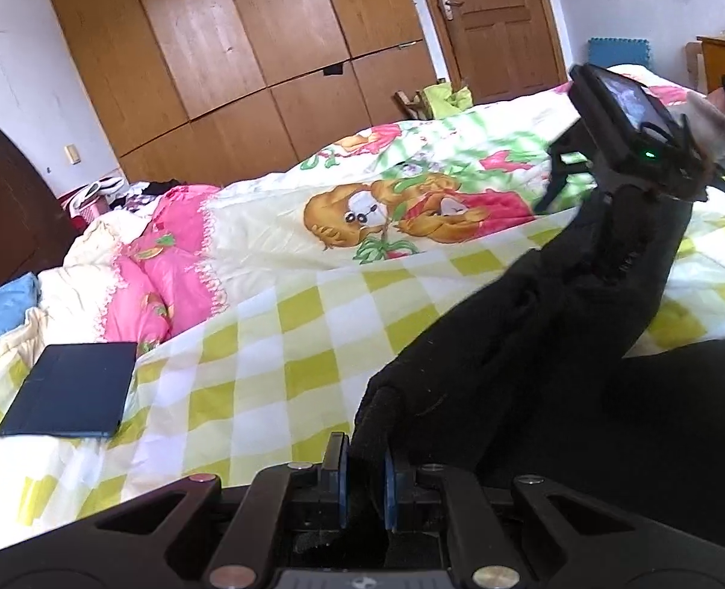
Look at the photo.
Operator: Report the point-to-point distance between the point at <84, 291> and the point at <621, 55>. Measure in centimetres.
Robot: approximately 286.6 cm
Operator: What's the camera's distance to the point at <370, 368>? Measure in centimetres.
Robot: approximately 40.7 cm
Operator: Is the camera closer to the point at <621, 55> than to the point at <82, 101>? Answer yes or no.
Robot: no
Operator: The point at <120, 77> closer than the point at <84, 291>? Answer yes or no.
Robot: no
Operator: What's the range from the camera to the point at <686, 449>? Measure in centimetres.
Robot: approximately 22.2 cm
